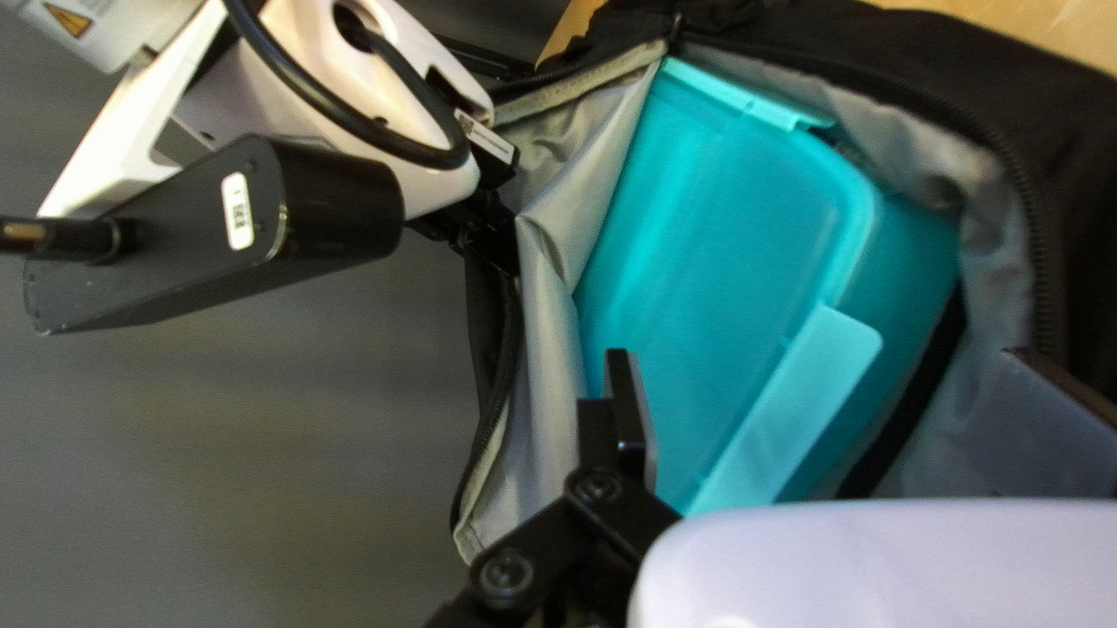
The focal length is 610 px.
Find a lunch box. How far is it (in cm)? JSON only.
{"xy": [733, 245], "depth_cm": 24.1}
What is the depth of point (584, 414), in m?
0.131
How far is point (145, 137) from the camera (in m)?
0.164
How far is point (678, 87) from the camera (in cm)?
28.1
